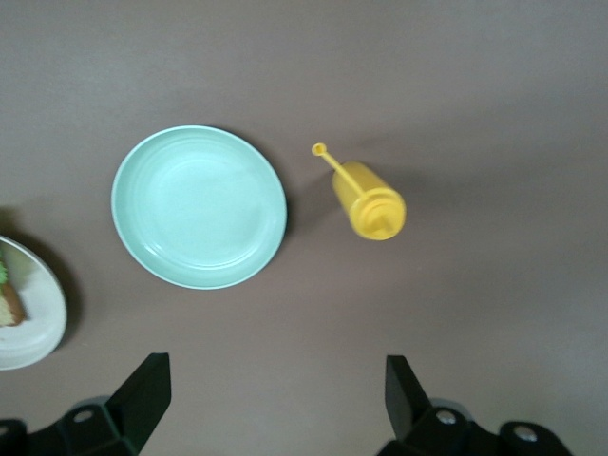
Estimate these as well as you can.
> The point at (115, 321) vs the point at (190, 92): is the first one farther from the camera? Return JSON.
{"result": true}
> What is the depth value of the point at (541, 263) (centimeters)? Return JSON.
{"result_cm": 50.5}
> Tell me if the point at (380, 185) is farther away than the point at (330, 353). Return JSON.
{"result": false}
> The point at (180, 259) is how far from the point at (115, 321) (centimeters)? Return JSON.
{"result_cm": 13.9}
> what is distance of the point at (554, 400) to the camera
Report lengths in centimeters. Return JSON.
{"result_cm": 59.3}
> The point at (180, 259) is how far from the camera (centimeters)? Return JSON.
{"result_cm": 46.3}
